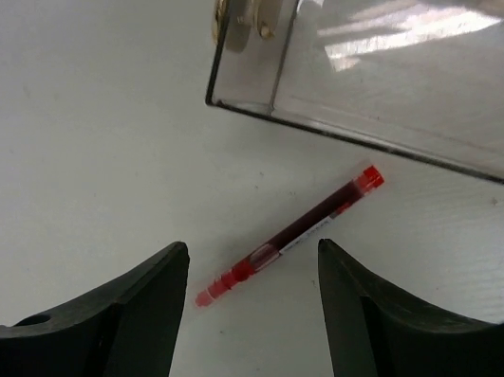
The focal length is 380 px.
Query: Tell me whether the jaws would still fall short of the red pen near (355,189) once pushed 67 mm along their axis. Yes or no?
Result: No
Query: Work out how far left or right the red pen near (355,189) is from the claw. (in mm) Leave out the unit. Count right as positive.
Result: 45
